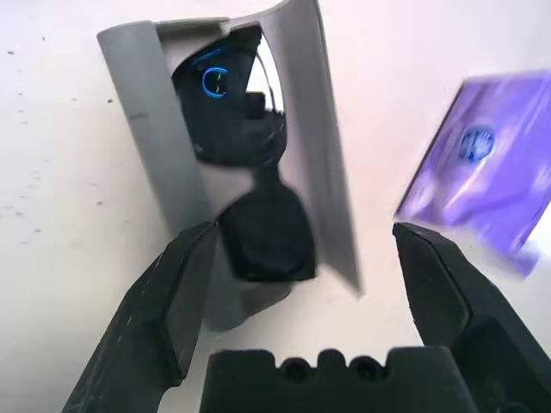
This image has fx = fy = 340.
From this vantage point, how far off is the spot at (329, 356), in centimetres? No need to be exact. 6
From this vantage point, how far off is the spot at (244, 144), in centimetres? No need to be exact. 17
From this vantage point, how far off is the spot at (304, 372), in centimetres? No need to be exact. 6
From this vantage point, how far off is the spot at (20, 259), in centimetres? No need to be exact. 15
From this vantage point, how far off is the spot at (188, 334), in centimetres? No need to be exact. 9
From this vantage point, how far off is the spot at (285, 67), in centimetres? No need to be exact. 17
